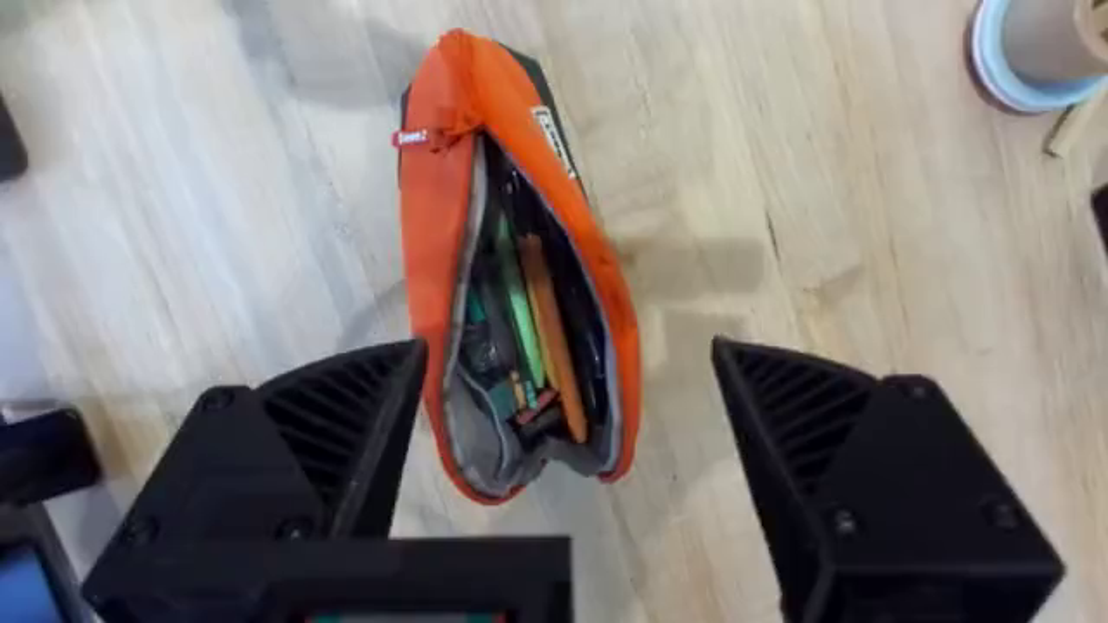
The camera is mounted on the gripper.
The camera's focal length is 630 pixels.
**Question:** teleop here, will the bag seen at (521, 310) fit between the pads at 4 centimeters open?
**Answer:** No.

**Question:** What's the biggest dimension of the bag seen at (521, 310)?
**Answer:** 21.2 centimeters.

